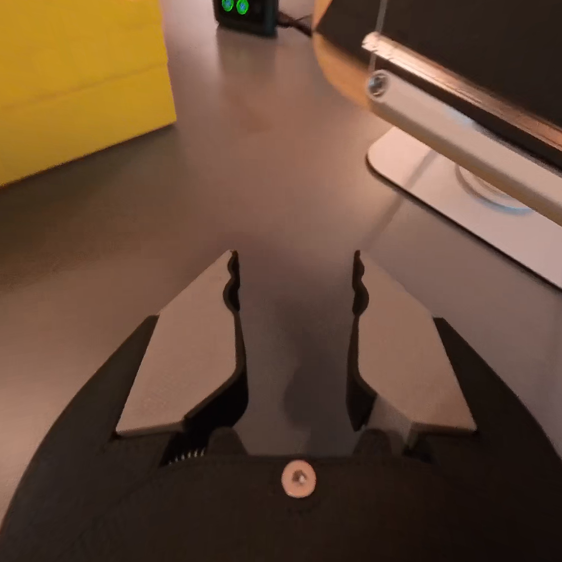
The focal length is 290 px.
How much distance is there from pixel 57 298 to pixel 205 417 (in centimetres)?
18.1

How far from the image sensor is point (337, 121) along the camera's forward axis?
299 mm

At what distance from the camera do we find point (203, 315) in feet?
0.31

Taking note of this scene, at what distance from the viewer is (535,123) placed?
0.14 m

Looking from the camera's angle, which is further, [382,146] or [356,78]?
[382,146]

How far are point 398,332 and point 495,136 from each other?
0.483 feet

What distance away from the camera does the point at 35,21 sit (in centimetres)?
17.2

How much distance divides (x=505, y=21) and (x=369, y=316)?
17.4 cm

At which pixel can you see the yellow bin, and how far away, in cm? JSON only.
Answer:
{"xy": [49, 58], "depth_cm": 18.8}

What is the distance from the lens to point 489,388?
0.220 feet

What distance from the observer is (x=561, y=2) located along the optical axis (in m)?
0.13

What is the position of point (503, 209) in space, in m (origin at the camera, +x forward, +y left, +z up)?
(0.249, -0.201, 0.065)

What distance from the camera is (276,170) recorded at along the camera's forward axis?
0.856 ft

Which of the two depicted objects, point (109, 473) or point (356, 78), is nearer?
point (109, 473)

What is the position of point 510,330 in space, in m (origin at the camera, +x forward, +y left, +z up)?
(0.198, -0.165, -0.035)

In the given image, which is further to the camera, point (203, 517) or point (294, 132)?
point (294, 132)

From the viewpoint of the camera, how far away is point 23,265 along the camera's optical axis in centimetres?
20.4

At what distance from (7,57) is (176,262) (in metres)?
0.15

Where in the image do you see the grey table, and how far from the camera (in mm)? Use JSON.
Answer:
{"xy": [102, 271], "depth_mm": 206}
